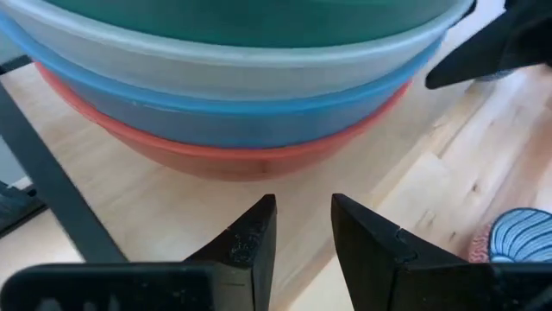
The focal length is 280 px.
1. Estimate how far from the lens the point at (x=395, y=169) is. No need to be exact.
0.35 metres
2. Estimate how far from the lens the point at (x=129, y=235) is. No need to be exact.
0.13 metres
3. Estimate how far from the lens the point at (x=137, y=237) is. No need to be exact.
0.13 metres
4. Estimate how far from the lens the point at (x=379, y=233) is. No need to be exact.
0.07 metres
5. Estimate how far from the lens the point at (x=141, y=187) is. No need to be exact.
0.14 metres
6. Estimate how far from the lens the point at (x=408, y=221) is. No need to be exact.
0.32 metres
